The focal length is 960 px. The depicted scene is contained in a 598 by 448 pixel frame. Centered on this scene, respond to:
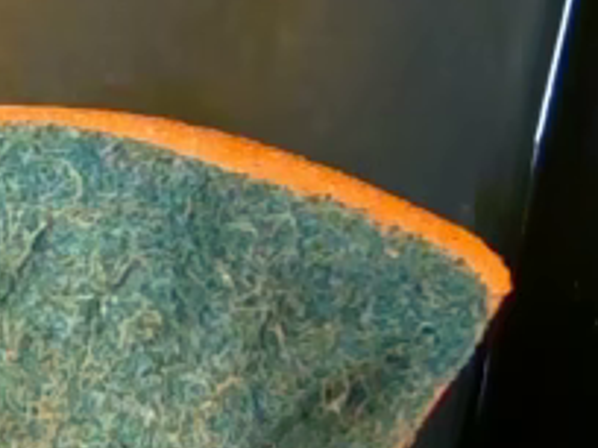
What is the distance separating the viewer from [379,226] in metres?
0.085

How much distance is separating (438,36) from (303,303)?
73 millimetres

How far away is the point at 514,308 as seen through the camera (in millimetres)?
145

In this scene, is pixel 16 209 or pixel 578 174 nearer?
pixel 16 209

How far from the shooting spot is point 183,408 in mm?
77

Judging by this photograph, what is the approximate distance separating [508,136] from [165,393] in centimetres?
8.4

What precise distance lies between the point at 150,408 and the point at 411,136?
0.078 m

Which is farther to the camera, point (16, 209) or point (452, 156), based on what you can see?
point (452, 156)

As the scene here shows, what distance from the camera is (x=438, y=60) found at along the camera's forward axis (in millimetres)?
144

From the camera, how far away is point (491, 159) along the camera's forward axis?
0.146 metres

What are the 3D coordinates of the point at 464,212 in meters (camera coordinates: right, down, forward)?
(0.023, -0.001, 0.146)

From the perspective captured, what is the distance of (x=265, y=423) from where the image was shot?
7.9cm

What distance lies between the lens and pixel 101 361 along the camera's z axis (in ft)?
0.249

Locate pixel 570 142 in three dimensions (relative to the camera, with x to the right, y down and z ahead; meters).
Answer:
(0.035, -0.011, 0.140)

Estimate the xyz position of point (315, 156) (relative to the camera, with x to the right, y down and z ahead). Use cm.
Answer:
(0.2, -0.9, 14.2)

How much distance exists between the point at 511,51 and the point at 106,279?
0.086 meters

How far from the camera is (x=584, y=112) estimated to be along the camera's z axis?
0.455 ft

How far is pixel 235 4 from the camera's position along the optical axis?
13.8 centimetres
